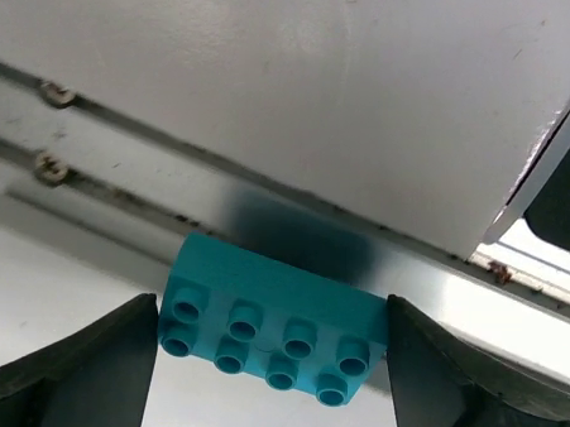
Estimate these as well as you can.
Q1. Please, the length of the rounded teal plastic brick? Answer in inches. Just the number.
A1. 2.4

